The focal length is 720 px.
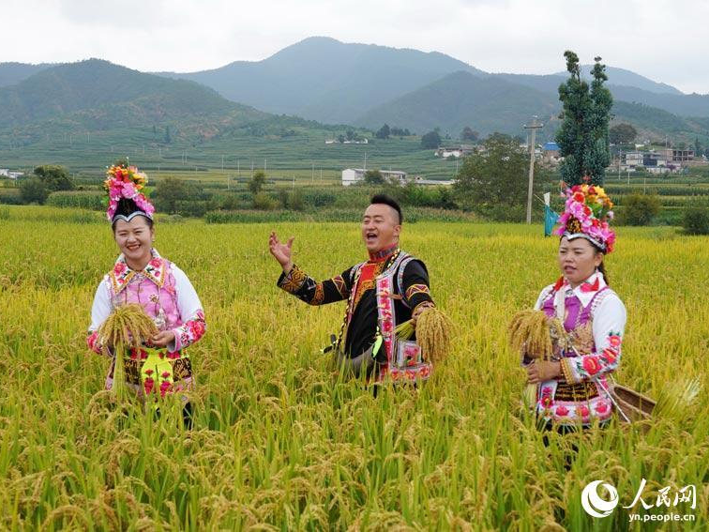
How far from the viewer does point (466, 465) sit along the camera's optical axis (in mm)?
3137

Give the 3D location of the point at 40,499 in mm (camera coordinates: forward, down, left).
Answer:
(2815, 911, 1223)

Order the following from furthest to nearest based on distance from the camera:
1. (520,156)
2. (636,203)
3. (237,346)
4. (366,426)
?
(520,156), (636,203), (237,346), (366,426)

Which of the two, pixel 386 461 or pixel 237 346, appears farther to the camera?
pixel 237 346

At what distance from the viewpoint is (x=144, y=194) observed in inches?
179

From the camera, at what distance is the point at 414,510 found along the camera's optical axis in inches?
109

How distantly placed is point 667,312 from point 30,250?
1197 centimetres

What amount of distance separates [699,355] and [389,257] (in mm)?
3338

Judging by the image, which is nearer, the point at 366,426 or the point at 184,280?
the point at 366,426

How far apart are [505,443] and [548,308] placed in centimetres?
94

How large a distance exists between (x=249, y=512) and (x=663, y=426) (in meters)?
2.23

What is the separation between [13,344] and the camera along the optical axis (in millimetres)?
6486

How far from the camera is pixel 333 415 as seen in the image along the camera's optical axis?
401 cm

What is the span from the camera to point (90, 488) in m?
2.97

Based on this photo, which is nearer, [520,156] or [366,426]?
[366,426]

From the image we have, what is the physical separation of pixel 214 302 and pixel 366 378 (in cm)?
490

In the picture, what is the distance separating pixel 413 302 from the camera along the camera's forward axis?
449 cm

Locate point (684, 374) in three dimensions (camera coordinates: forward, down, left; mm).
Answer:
(4919, 749, -2270)

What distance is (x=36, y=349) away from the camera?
19.8ft

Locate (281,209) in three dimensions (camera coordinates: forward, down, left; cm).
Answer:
(5213, -408, 527)

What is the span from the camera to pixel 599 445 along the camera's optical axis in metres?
3.58

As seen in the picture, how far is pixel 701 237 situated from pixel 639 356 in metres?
19.9

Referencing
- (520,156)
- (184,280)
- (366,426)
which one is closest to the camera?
(366,426)
